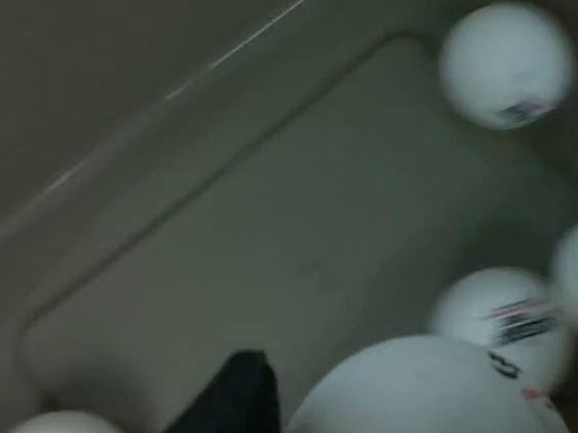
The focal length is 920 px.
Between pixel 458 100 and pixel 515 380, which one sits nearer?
pixel 515 380

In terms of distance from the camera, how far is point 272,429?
4.01 inches

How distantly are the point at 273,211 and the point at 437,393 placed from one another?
7.91 inches

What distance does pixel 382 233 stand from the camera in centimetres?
29.4

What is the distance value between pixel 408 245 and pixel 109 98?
0.355 feet

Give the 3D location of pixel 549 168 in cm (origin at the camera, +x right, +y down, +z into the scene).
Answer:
(8.5, -1.6, 29.2)

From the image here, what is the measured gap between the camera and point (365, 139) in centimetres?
30.6

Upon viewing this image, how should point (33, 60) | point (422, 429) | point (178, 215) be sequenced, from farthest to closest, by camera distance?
point (178, 215) → point (33, 60) → point (422, 429)

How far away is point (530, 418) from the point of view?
0.105m

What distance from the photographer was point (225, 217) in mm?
305

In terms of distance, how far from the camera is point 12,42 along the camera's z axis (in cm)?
27.3

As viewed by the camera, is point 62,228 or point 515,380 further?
point 62,228

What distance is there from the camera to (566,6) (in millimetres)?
297

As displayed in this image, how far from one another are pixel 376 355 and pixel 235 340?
0.180m

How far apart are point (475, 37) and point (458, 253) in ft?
0.223

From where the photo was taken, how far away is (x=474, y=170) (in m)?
0.296

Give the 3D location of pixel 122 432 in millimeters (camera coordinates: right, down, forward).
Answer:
(-49, 65, 289)

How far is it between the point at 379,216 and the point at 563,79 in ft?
0.238

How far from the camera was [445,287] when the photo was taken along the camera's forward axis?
28.5 centimetres

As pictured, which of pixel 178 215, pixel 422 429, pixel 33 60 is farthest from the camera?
pixel 178 215

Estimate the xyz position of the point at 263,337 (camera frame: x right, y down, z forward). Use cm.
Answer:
(-0.8, 3.8, 29.0)

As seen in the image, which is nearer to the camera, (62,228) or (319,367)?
(319,367)

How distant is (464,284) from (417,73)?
8.8 cm
